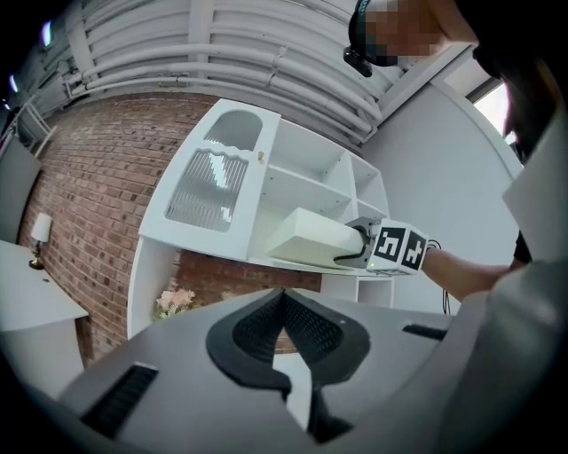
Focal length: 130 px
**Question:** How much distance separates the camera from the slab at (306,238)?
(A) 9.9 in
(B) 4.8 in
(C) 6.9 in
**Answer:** (A) 9.9 in

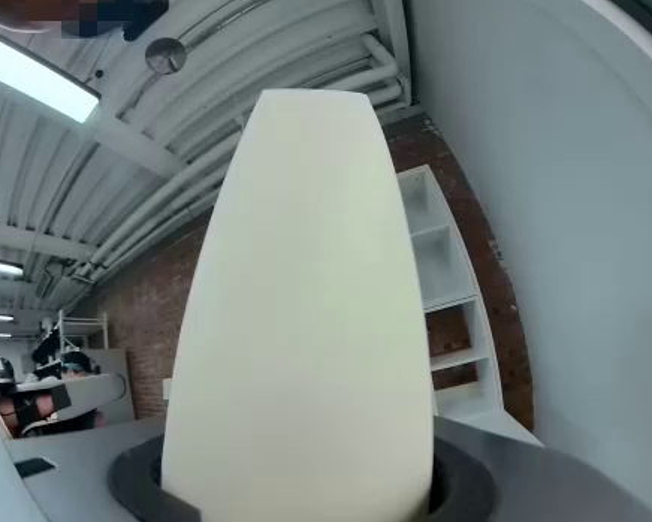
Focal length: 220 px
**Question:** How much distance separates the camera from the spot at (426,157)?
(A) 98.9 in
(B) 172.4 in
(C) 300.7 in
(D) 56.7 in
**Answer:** (D) 56.7 in

